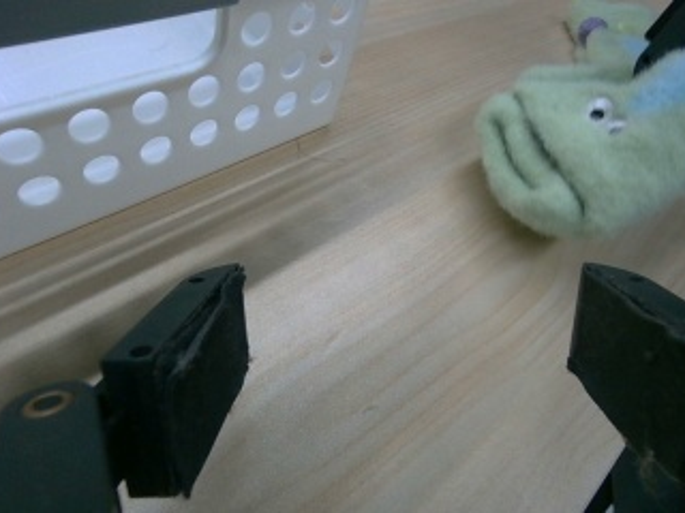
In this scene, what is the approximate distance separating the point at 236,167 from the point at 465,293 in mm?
89

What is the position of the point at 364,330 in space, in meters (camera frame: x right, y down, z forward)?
(0.007, 0.022, 0.138)

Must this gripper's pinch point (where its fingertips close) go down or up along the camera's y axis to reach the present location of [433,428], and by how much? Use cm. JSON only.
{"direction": "down", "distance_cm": 4.0}

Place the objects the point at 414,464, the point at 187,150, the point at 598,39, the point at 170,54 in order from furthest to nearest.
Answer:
1. the point at 598,39
2. the point at 170,54
3. the point at 187,150
4. the point at 414,464

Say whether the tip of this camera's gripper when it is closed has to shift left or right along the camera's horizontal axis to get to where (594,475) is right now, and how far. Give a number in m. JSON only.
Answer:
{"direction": "right", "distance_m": 0.053}

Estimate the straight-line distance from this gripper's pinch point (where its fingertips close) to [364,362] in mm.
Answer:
33

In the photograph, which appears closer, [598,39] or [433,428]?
[433,428]

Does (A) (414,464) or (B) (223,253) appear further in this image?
(B) (223,253)

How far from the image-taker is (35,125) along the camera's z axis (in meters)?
0.103

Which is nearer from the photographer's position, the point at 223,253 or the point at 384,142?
the point at 223,253

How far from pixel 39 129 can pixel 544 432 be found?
150 mm

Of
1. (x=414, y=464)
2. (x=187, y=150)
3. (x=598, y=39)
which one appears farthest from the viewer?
(x=598, y=39)

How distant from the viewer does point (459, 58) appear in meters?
0.237

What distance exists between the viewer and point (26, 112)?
10.0cm

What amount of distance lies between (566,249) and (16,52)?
0.699 feet

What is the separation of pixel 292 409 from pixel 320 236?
0.057 m

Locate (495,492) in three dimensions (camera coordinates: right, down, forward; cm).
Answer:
(4.0, 6.2, 11.8)

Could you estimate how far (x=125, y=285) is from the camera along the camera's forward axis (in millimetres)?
131

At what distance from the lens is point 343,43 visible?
0.148m

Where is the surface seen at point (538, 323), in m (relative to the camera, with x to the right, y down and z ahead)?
(0.066, 0.023, 0.153)

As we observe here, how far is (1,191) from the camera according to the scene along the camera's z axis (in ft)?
0.364

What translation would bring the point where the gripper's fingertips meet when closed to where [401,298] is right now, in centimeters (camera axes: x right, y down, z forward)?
(0.1, 0.7, 3.5)

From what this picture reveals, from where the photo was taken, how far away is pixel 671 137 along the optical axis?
14.7 centimetres

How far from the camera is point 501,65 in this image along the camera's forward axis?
0.243 metres

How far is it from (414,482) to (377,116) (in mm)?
141

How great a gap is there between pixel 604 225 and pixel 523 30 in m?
0.173

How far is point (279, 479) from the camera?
0.362 feet
